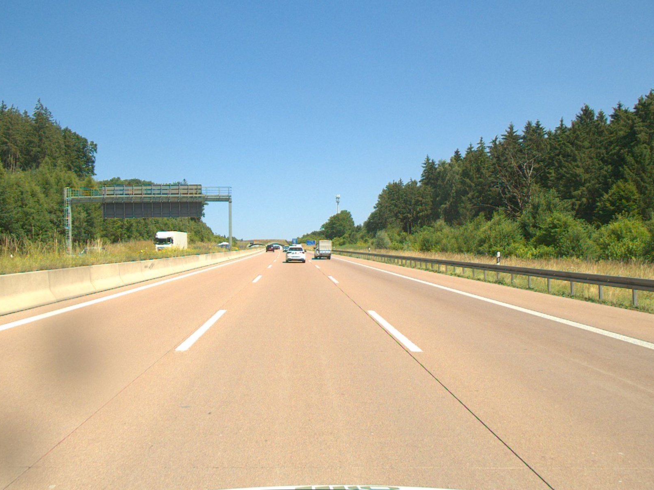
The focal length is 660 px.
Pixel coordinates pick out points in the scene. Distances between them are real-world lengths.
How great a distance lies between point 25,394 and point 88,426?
1.53 m

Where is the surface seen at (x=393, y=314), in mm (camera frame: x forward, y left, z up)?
(14865, -1481, -1495)

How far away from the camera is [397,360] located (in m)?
8.91

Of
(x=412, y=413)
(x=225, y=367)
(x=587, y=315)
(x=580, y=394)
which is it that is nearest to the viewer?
(x=412, y=413)

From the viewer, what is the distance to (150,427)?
5.55m

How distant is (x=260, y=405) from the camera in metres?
6.40

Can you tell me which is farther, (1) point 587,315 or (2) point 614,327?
(1) point 587,315

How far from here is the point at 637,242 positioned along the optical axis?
50236 mm

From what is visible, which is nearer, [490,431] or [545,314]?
[490,431]

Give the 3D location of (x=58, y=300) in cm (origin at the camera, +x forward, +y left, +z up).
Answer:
(1720, 707, -140)

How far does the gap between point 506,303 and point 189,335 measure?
32.2 feet

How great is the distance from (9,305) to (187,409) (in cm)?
995

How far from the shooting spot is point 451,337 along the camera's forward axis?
11.2 m

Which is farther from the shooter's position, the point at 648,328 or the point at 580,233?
the point at 580,233

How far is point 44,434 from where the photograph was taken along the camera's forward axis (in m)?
5.32

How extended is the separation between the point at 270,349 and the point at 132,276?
17.5 m

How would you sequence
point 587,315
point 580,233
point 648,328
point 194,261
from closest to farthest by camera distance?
point 648,328, point 587,315, point 194,261, point 580,233

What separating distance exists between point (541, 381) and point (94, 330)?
7.76m

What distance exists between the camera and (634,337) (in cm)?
1148

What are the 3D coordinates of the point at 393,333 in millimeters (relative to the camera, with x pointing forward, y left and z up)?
(11706, -1174, -1491)

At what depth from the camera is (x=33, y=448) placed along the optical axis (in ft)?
16.1

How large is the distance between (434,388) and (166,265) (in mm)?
27679

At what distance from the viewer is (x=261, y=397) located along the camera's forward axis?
6.62 metres
